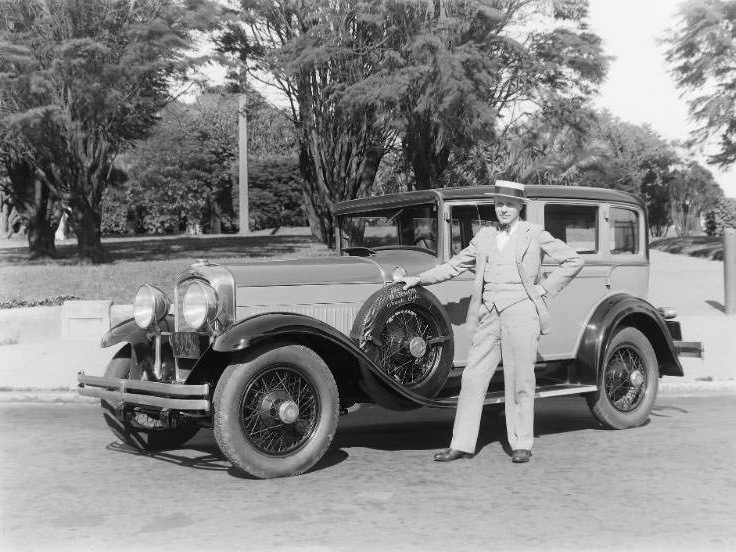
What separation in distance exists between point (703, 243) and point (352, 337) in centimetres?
3251

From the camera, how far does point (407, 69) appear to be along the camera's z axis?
2033cm

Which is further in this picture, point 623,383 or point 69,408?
point 69,408

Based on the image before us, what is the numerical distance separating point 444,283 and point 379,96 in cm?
1333

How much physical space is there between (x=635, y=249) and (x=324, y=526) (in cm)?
454

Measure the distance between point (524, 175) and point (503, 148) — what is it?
4739 millimetres

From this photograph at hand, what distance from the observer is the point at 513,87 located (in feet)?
84.6

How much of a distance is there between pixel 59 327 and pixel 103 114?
30.5 ft

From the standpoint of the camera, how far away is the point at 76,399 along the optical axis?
10037 millimetres

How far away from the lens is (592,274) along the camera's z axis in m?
7.94

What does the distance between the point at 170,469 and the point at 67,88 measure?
1810 centimetres

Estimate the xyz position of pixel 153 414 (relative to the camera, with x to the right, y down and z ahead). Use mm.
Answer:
(-1417, 915, 6491)

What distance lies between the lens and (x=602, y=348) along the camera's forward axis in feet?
25.1

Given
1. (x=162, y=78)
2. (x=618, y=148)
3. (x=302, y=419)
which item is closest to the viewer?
(x=302, y=419)

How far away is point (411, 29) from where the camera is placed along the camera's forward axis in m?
21.3

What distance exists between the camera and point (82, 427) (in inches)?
327

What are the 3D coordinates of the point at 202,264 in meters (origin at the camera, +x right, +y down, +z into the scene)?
(-1.12, -0.08, 6.65)

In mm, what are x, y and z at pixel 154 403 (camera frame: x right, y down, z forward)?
(-1303, 778, 5999)

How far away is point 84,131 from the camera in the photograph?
23467 mm

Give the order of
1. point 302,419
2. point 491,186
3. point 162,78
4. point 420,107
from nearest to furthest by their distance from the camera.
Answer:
1. point 302,419
2. point 491,186
3. point 420,107
4. point 162,78

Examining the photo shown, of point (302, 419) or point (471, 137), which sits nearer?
point (302, 419)

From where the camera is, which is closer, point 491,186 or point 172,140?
point 491,186

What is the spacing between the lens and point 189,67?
77.3ft
